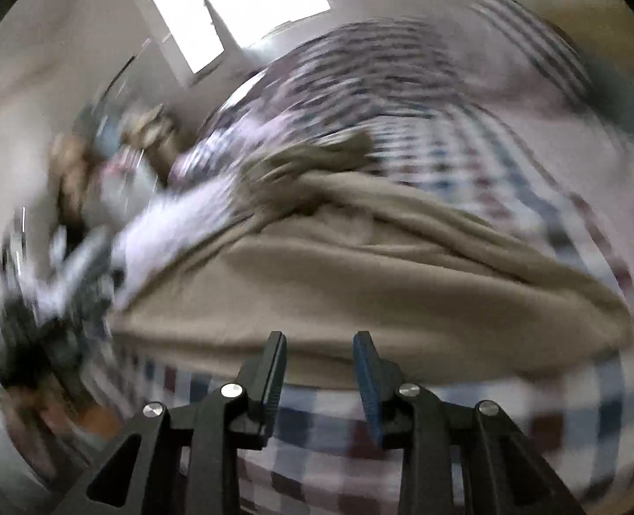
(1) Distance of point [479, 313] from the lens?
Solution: approximately 150 millimetres
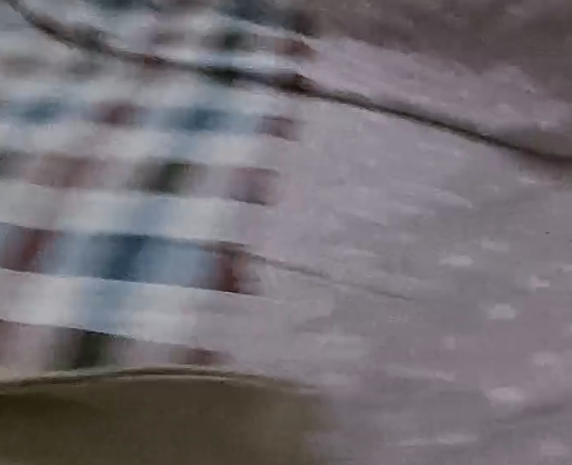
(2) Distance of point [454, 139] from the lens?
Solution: approximately 289 millimetres
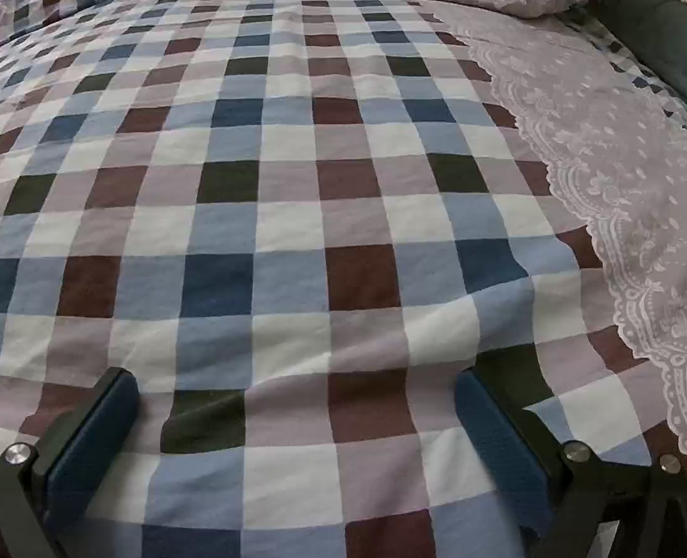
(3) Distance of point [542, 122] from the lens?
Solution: approximately 195 millimetres
